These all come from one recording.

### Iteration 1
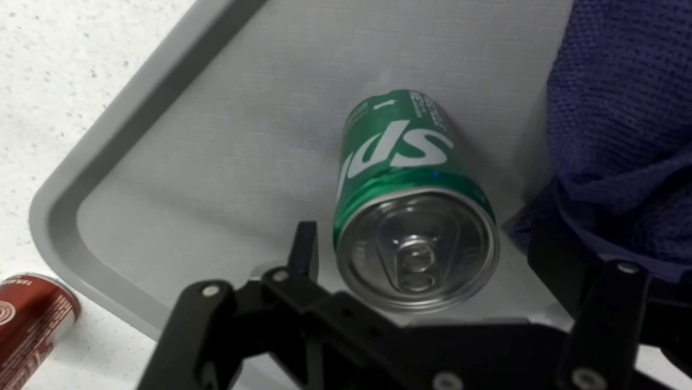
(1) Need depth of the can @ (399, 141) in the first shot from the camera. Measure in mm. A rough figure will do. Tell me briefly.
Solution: I'd say 147 millimeters.

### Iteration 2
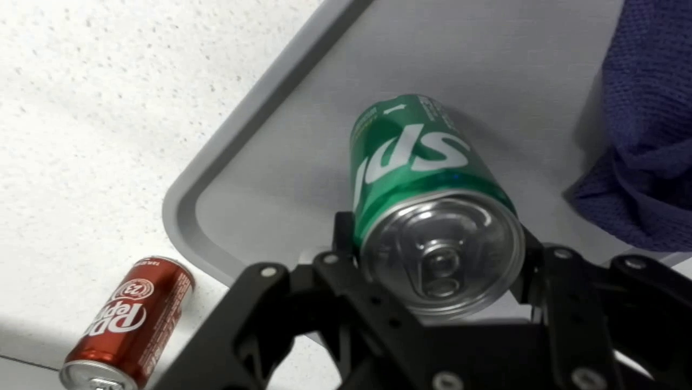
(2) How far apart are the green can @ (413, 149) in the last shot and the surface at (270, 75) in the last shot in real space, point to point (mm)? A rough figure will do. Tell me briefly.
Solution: It comes to 123 millimeters.
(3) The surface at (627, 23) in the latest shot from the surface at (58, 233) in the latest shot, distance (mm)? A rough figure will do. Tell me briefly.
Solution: roughly 445 millimeters
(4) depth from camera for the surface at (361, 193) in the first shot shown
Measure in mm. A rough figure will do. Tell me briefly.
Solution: About 131 millimeters.
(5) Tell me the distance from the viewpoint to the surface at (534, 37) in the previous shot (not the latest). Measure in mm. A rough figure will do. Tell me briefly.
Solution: Close to 193 millimeters.
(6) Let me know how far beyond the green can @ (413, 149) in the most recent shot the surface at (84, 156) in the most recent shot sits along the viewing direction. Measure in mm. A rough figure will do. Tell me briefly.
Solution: About 148 millimeters further away.
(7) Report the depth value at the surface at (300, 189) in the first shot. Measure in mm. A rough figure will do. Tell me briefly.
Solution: I'd say 242 millimeters.
